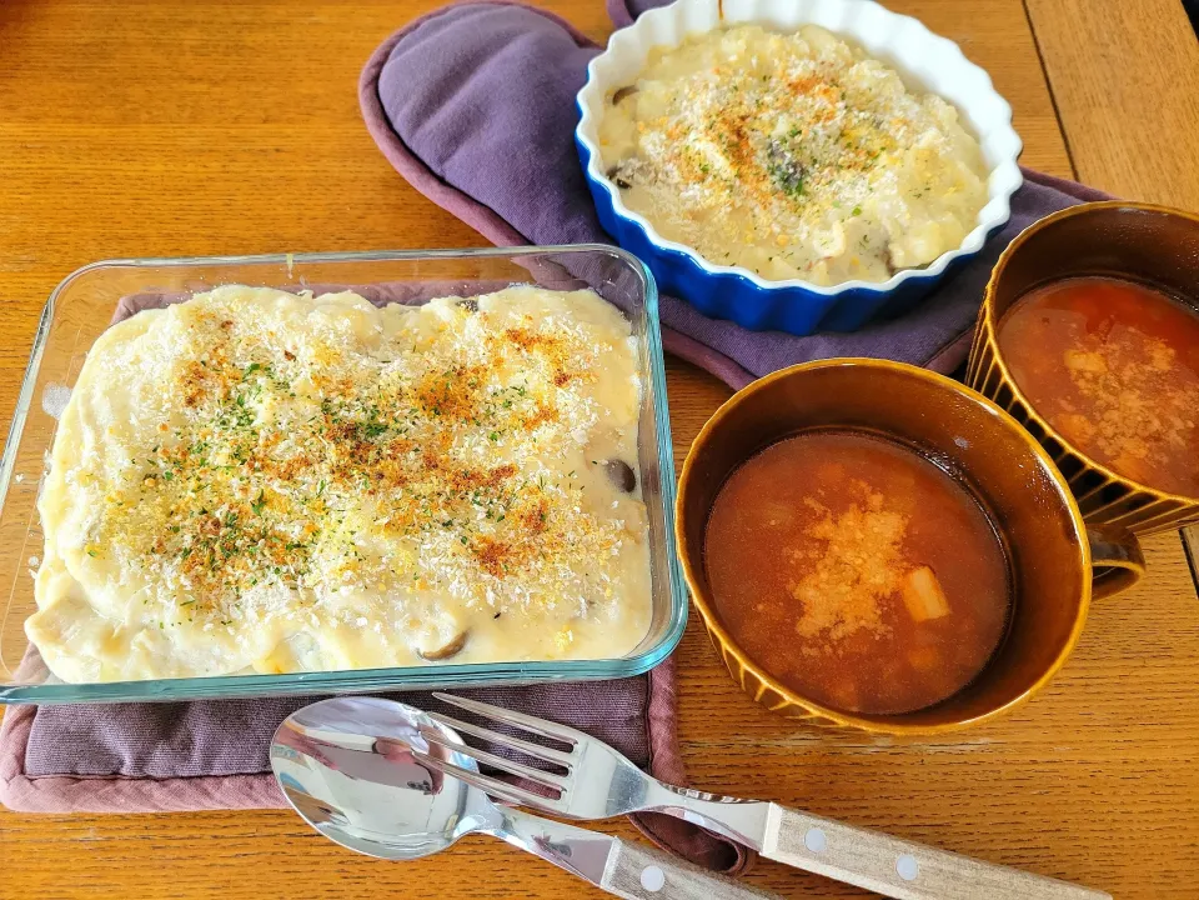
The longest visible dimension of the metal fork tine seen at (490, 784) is 4.6 cm.
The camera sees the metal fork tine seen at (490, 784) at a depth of 36.8 cm.
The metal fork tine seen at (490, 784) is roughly 0.5 cm across.
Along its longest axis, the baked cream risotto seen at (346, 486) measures 18.7 cm.
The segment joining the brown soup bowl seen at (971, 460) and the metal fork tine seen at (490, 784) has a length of 17.1 cm.
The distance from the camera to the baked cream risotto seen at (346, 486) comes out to 39.5 cm.
